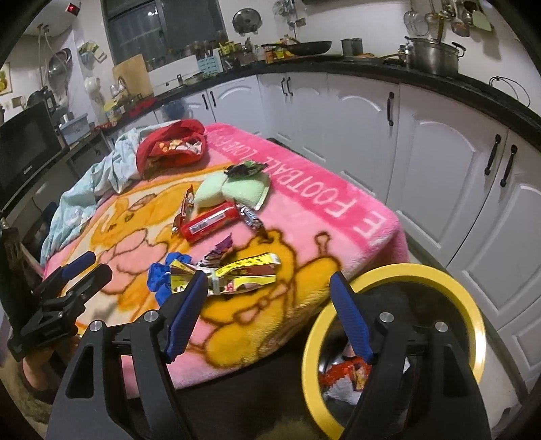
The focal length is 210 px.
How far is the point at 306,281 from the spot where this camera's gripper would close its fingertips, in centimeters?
11.0

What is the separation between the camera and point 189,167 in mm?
507

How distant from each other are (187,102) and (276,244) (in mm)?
1461

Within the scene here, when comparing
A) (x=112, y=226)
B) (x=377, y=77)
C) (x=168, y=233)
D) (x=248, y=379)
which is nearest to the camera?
(x=248, y=379)

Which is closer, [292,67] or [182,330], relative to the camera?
[182,330]

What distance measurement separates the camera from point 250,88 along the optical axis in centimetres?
137.5

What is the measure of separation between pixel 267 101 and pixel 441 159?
1342 mm

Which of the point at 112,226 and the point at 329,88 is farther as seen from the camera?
the point at 329,88

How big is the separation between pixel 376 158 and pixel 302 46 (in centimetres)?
87.7

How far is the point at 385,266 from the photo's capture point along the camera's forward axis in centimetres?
26.1

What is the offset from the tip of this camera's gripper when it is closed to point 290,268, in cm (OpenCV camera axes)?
(2.4, 1.8, 11.3)

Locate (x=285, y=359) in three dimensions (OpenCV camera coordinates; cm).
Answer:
(2.1, 17.9, 22.8)

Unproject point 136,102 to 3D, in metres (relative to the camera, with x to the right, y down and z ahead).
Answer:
(-1.208, -1.084, 1.366)

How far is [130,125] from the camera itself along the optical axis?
1.15m

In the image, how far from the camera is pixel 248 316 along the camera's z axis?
206 mm

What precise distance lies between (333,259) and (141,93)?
2.10 m

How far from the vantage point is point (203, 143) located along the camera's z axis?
483mm

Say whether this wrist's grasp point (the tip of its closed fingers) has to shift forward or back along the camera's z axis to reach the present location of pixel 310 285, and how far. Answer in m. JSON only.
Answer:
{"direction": "forward", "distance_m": 0.094}

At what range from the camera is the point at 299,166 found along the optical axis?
1.332ft

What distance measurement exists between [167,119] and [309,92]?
0.99m

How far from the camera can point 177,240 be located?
314 millimetres

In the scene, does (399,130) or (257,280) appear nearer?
(257,280)

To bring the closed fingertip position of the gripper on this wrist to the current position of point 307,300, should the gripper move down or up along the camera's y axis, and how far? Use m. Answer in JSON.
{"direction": "down", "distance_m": 0.051}

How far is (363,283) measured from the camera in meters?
0.26

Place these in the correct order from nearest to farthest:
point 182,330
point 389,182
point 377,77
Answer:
point 182,330, point 377,77, point 389,182

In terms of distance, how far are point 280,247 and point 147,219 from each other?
28.9cm

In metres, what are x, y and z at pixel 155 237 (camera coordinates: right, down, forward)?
(-0.202, 0.027, 0.330)
